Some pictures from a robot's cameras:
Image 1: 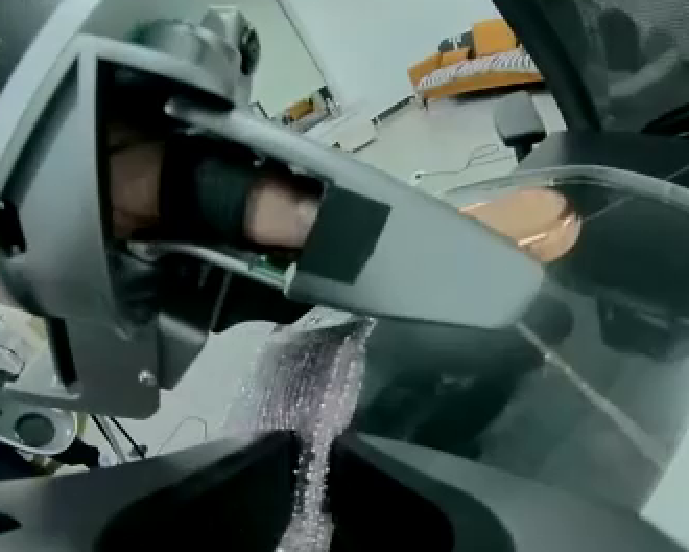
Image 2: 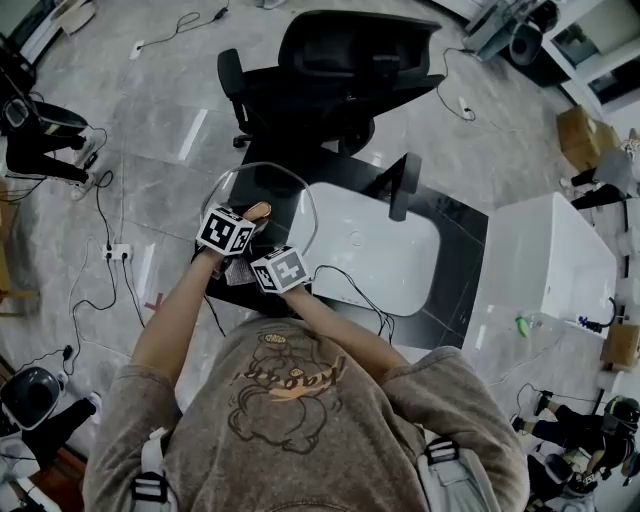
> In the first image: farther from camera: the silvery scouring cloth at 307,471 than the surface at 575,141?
No
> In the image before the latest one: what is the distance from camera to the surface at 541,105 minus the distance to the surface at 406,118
-1.4 m
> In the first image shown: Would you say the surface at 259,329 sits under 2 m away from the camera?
Yes
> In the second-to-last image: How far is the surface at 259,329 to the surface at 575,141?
1.7 m
